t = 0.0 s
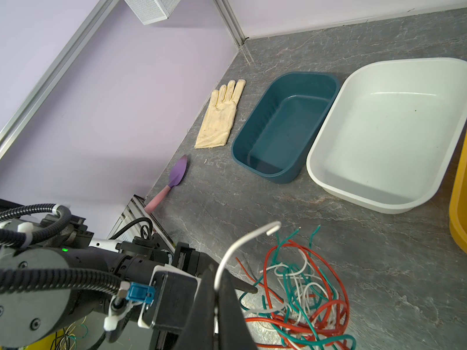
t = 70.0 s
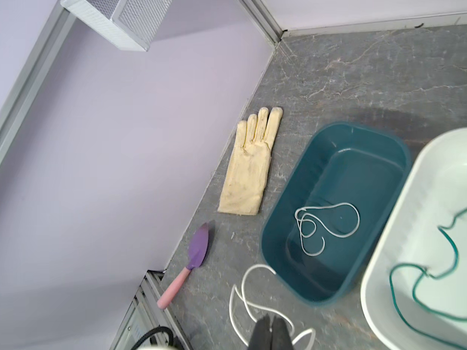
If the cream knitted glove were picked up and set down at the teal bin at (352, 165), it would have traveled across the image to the right.
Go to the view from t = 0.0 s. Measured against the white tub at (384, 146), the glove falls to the left in the image.
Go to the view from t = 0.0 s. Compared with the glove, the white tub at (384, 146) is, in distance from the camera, closer.
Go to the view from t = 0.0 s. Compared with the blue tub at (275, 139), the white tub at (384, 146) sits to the right in the photo.
